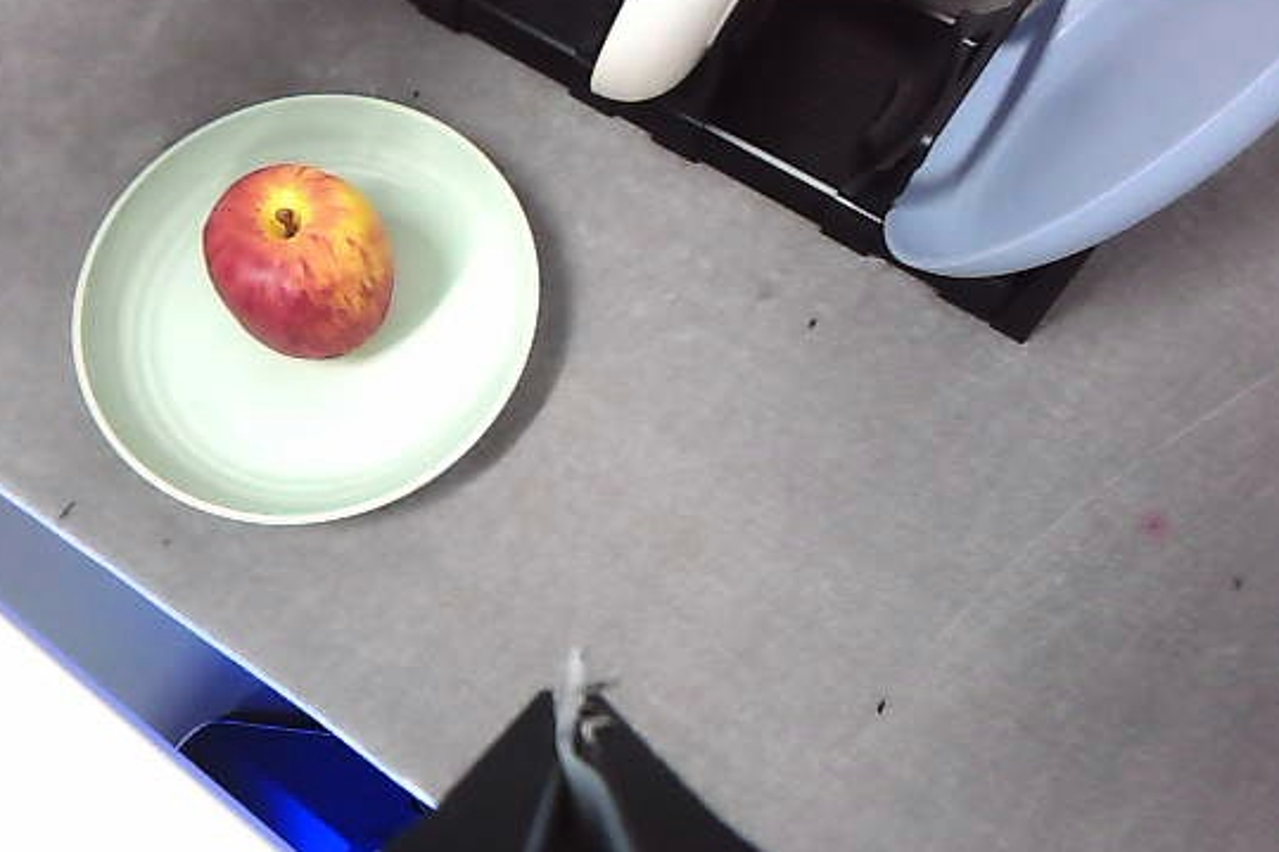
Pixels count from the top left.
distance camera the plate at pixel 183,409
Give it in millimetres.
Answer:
462 millimetres
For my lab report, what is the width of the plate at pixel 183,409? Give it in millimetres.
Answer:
198 millimetres
